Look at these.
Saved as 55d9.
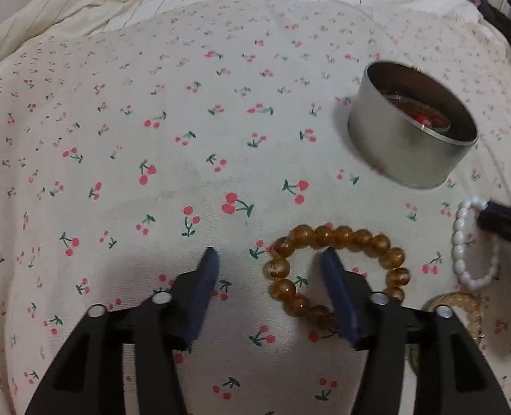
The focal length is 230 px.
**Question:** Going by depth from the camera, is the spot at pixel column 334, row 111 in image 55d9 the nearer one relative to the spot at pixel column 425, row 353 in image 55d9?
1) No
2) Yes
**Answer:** 1) No

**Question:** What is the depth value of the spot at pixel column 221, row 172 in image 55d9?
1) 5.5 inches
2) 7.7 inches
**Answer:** 1) 5.5 inches

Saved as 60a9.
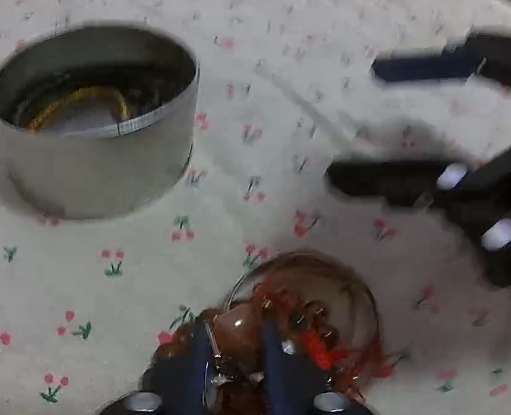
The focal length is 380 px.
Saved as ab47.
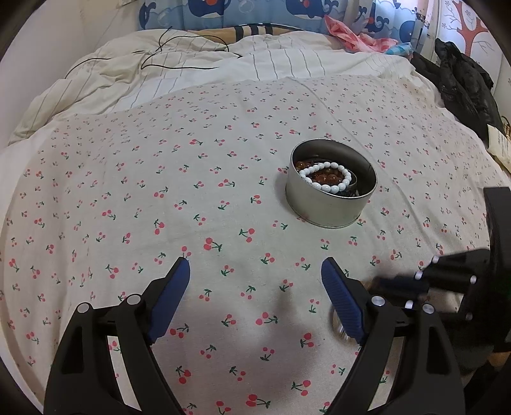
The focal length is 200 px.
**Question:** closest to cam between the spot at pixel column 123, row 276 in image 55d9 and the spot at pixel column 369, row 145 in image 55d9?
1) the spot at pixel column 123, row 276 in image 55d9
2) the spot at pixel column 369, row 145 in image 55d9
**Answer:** 1) the spot at pixel column 123, row 276 in image 55d9

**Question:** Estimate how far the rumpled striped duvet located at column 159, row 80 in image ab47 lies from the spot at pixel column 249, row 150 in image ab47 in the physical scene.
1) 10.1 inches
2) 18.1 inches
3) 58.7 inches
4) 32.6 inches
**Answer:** 2) 18.1 inches

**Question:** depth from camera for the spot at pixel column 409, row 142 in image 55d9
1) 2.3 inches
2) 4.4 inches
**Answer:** 2) 4.4 inches

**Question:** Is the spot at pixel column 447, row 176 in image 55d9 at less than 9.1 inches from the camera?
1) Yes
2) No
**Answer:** 1) Yes

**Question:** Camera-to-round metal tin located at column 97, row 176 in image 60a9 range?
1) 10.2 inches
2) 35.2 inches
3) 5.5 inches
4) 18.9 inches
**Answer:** 3) 5.5 inches

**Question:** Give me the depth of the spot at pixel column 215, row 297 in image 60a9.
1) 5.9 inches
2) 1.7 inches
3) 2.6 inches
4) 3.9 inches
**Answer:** 1) 5.9 inches

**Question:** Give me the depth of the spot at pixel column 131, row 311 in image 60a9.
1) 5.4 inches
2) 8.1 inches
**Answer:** 1) 5.4 inches

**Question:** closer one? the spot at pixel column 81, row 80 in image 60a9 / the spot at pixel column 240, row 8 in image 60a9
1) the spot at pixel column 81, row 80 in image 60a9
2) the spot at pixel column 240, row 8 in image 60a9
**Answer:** 1) the spot at pixel column 81, row 80 in image 60a9

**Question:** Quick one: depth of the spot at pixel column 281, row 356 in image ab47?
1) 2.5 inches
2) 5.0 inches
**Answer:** 2) 5.0 inches

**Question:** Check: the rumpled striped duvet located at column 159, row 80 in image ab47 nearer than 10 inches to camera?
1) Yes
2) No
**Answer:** 2) No

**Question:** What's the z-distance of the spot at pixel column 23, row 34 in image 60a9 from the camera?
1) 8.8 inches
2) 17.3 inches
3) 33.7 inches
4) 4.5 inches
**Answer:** 1) 8.8 inches

